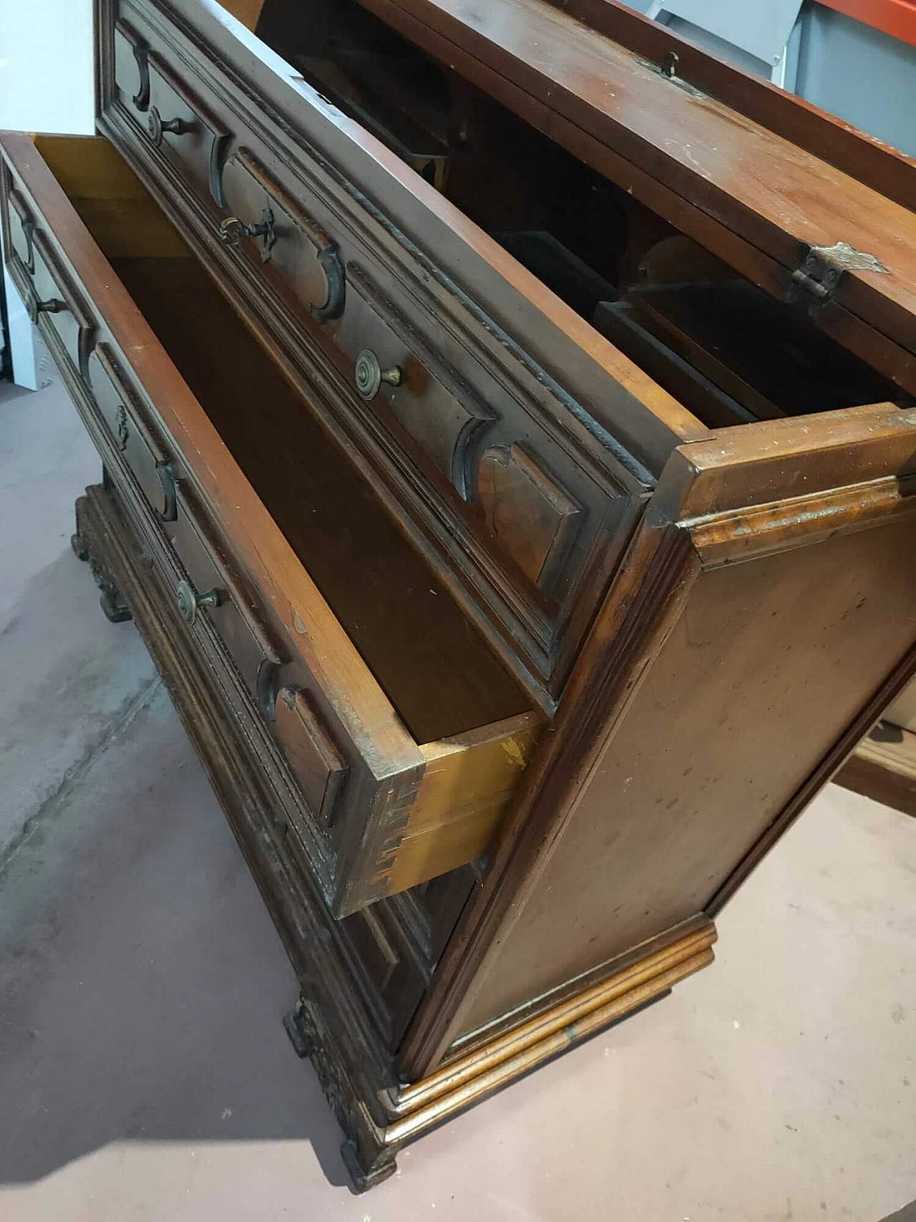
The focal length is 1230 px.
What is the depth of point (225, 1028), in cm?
147.0
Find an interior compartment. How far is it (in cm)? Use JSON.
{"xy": [295, 464], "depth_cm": 132.9}
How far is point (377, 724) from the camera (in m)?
0.90
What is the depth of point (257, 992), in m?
1.51
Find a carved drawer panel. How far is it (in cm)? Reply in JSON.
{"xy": [169, 114], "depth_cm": 137.9}
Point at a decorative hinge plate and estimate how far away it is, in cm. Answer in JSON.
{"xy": [828, 271], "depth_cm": 92.5}
